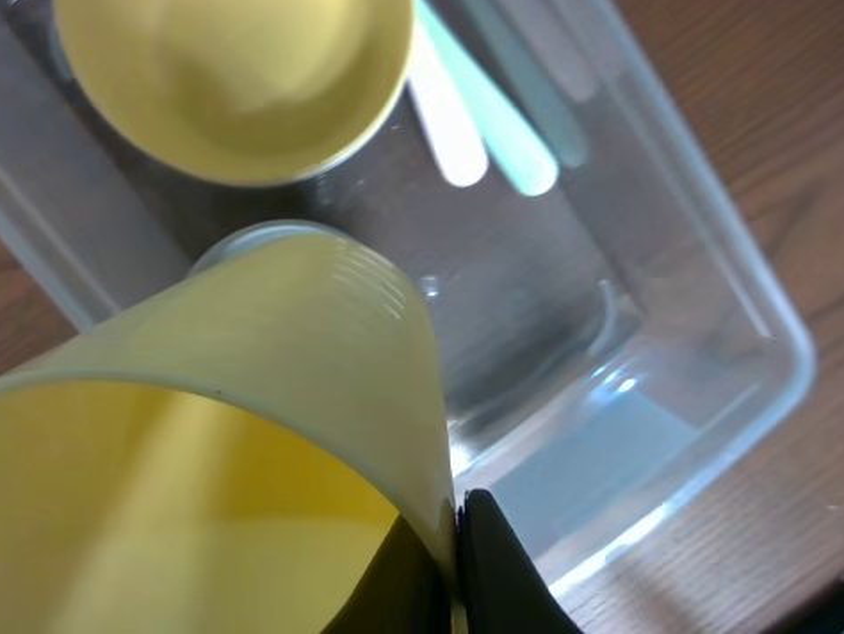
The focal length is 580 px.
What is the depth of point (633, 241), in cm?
28.8
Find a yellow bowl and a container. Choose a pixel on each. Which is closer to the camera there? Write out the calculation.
Yellow bowl: at (243, 81), depth ≈ 23.9 cm
Container: at (625, 348), depth ≈ 29.5 cm
Compare the depths: 23.9 < 29.5
Closer to the camera: yellow bowl
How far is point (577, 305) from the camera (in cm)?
28.9
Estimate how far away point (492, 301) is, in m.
0.28
